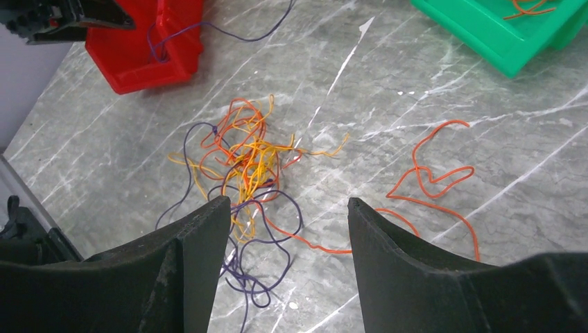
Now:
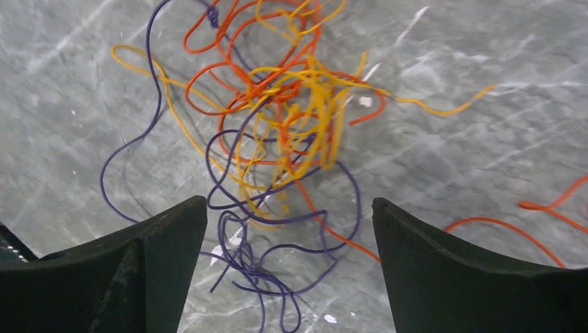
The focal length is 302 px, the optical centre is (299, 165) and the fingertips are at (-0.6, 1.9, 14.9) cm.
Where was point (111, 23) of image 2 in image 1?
[169, 146]
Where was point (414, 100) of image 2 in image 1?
[322, 152]
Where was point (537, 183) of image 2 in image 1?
[399, 184]
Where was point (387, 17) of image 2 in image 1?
[302, 115]
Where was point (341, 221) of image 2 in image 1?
[291, 231]
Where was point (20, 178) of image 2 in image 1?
[111, 242]
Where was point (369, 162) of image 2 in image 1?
[303, 192]
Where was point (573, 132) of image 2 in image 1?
[410, 151]
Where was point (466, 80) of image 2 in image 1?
[346, 136]
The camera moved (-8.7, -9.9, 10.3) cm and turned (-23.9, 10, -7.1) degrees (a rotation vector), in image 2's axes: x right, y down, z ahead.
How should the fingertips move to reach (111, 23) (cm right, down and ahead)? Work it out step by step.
Match in image 1: (169, 146)
Lens distortion: small
Without the rotation = (169, 146) rotated by (23.9, -10, 7.1) degrees = (88, -28)
Parallax in y = -28 - 23 = -51 px
Pixels from centre = -28 - 165 = -193 px
Depth = (focal length · move down - pixels from centre · move ahead) / parallax = (302 · (-9.9) - (-193) · 10.3) / (-51) = (-2989.8 - (-1987.9)) / (-51) = -1001.9 / (-51) = 19.6 cm
Right of the camera ≈ -12.4 cm
Down from the camera ≈ -9.3 cm
Offset = (right, down, depth) - fingertips = (-12.4, -9.3, 19.6) - (-0.6, 1.9, 14.9) = (-11.8, -11.2, 4.7) cm
Between the fingers? no
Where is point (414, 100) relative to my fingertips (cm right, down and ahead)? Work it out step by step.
Match in image 1: (322, 152)
Lens distortion: small
Without the rotation = (322, 152) rotated by (23.9, -10, 7.1) degrees = (278, 15)
Parallax in x = 278 - 414 = -136 px
Pixels from centre = 278 - 299 = -21 px
Depth = (focal length · move right - pixels from centre · move ahead) / parallax = (302 · (-8.7) - (-21) · 10.3) / (-136) = (-2627.4 - (-216.3)) / (-136) = -2411.1 / (-136) = 17.7 cm
Right of the camera = (x - centre x) · depth / focal length = (414 - 299) · 17.7 / 302 = 6.7 cm
Down from the camera = (y - centre y) · depth / focal length = (100 - 165) · 17.7 / 302 = -3.8 cm
Offset = (right, down, depth) - fingertips = (6.7, -3.8, 17.7) - (-0.6, 1.9, 14.9) = (7.3, -5.7, 2.8) cm
Between the fingers? no
